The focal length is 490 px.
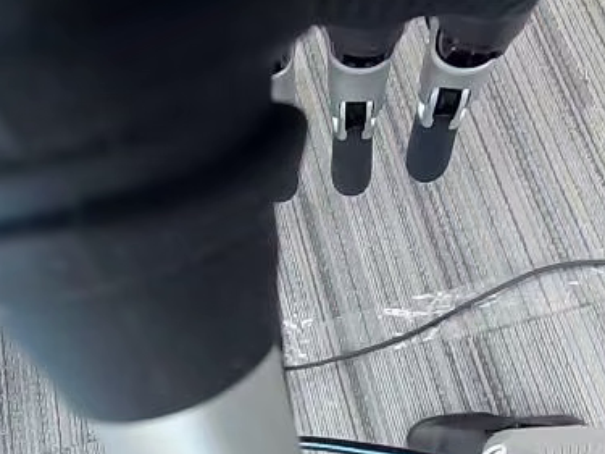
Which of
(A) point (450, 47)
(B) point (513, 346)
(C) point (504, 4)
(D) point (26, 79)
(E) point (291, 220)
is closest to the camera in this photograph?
(D) point (26, 79)

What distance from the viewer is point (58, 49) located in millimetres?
41

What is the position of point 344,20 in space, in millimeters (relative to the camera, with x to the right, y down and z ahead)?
(7, -33, 83)

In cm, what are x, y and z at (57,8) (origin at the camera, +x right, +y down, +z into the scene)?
(-1.9, -1.7, 4.0)

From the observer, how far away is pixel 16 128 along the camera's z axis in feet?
0.14

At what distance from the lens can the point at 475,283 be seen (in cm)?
58.2

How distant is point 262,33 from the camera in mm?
56

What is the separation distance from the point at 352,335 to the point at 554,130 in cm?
34.4

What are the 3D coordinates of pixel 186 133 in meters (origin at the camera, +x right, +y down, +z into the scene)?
(-0.011, -0.009, 0.048)

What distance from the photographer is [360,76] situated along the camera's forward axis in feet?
0.52

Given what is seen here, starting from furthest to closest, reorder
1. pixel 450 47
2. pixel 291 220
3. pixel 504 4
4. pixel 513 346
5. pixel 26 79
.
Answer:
1. pixel 291 220
2. pixel 513 346
3. pixel 450 47
4. pixel 504 4
5. pixel 26 79

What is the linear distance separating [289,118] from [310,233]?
1.901ft

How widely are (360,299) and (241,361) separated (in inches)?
21.95

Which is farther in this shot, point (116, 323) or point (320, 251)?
point (320, 251)

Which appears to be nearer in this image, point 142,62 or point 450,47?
point 142,62

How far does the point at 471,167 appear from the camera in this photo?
2.033 ft

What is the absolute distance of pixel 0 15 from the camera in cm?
3.9

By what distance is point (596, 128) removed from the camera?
23.71 inches

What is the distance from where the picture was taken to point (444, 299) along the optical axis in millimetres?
584

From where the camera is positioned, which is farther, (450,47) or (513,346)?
(513,346)

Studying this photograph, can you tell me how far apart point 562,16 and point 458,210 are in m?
0.28

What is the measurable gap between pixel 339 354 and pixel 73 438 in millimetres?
375

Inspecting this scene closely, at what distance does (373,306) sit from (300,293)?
0.09m
